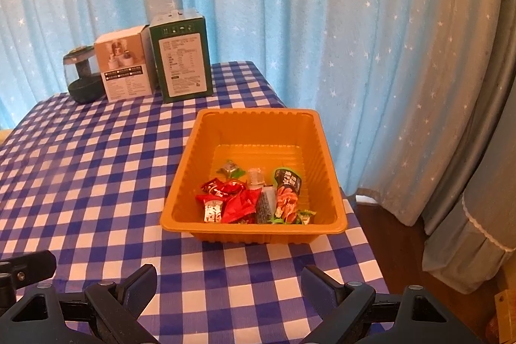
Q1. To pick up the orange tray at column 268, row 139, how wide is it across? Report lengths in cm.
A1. 21.3 cm wide.

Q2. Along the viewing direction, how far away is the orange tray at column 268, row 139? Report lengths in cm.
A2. I'd estimate 49.8 cm.

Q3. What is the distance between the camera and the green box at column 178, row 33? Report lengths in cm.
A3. It's 53.0 cm away.

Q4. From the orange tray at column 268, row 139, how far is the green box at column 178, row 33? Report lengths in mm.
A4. My estimate is 316 mm.

